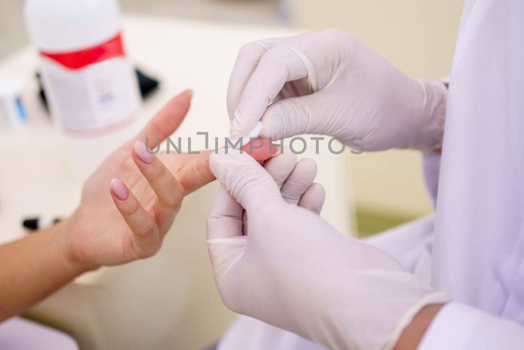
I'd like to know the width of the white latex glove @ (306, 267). I'd say 8.2 cm.
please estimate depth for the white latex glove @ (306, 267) 55.1 cm, roughly.
